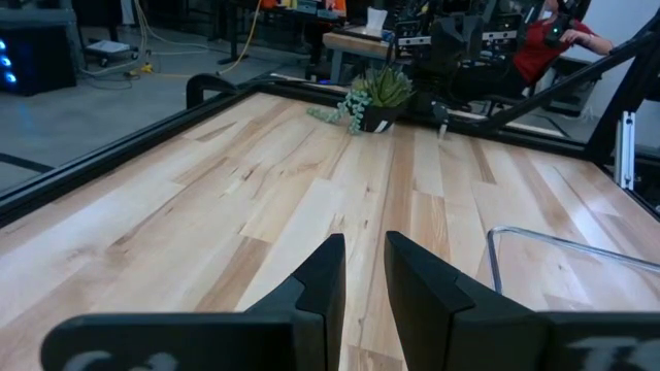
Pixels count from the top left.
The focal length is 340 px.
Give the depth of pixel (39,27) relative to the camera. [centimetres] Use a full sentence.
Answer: Looking through the camera, pixel (39,27) is about 270.1 cm away.
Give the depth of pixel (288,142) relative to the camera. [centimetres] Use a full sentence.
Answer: Looking through the camera, pixel (288,142) is about 54.5 cm away.
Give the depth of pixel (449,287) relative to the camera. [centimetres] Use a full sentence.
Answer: Looking through the camera, pixel (449,287) is about 6.8 cm away.
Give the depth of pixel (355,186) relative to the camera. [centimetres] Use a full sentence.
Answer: Looking through the camera, pixel (355,186) is about 45.5 cm away.
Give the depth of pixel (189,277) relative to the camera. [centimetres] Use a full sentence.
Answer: Looking through the camera, pixel (189,277) is about 28.1 cm away.
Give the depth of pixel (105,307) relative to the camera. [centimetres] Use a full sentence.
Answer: Looking through the camera, pixel (105,307) is about 24.6 cm away.
